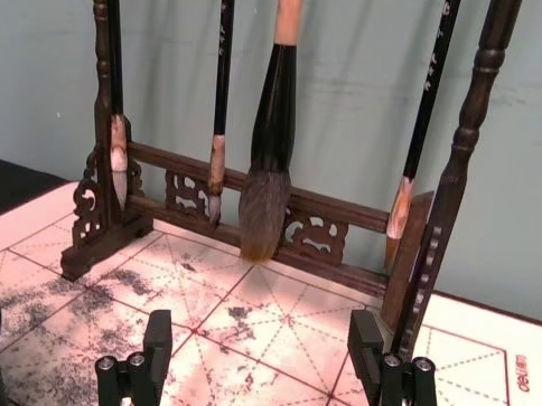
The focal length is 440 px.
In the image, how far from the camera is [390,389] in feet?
0.431

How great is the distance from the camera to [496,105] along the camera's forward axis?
0.321 metres

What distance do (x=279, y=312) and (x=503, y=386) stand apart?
0.494 feet

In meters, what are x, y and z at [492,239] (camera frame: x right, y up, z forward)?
(0.173, -0.029, 0.358)

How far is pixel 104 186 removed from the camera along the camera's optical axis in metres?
0.345

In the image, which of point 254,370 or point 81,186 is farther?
point 81,186

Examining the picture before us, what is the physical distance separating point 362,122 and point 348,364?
185 millimetres

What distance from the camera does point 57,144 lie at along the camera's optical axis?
0.498 meters

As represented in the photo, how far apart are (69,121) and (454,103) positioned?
1.278 feet

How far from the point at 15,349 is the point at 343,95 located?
0.299 metres

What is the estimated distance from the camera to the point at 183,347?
29.3 cm

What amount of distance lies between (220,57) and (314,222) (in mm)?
121

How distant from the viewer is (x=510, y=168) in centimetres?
33.4

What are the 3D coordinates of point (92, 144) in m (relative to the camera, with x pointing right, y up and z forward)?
(-0.200, 0.065, 0.479)

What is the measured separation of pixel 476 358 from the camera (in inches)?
12.31

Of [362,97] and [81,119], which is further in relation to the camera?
[81,119]

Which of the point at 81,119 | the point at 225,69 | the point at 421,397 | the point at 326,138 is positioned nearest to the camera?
the point at 421,397

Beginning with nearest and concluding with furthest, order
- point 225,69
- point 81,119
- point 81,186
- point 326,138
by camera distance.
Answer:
1. point 225,69
2. point 81,186
3. point 326,138
4. point 81,119

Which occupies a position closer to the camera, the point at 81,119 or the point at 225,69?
the point at 225,69

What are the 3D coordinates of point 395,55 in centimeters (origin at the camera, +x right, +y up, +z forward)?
(9.3, 11.1, 33.3)

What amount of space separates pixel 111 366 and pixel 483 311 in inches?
12.30

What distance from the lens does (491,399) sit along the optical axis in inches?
11.15

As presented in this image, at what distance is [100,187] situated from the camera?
341 mm
